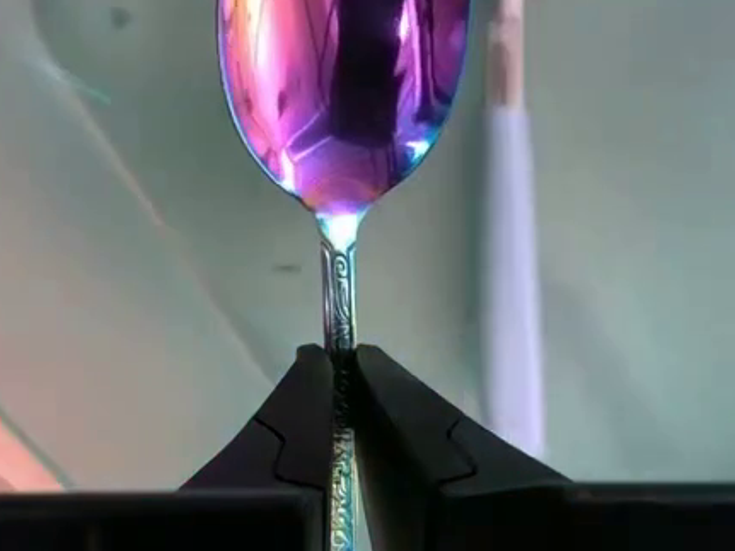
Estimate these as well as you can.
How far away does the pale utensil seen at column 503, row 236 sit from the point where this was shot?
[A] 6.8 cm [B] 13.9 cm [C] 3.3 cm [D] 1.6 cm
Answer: B
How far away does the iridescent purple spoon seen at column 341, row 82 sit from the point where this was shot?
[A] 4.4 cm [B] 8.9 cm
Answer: B
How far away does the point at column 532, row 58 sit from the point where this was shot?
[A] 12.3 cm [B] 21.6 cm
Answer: A
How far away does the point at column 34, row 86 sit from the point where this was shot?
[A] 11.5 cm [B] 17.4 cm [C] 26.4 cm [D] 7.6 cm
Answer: A
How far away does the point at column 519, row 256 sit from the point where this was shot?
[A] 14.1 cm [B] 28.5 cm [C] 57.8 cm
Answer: A
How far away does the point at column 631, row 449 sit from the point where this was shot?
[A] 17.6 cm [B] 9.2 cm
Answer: A
